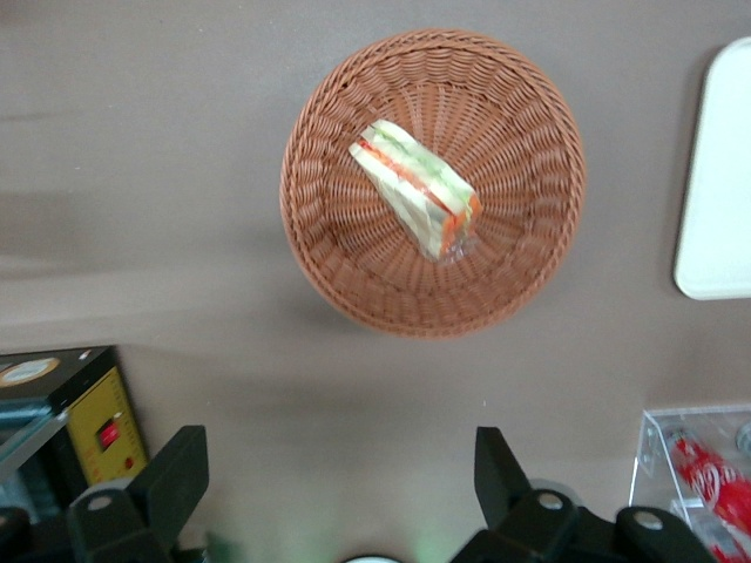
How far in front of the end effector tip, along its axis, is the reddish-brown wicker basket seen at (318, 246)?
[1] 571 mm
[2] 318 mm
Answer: 2
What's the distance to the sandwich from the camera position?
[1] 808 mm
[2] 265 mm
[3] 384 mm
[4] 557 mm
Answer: 3
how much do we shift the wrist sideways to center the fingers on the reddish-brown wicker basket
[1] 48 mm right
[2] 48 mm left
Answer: 2
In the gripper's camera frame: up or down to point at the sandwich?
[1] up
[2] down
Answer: 1
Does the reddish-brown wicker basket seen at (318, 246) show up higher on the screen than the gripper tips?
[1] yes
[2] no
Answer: 1
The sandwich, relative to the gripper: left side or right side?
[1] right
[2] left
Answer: 1
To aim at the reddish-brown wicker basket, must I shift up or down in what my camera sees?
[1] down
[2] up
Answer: 2
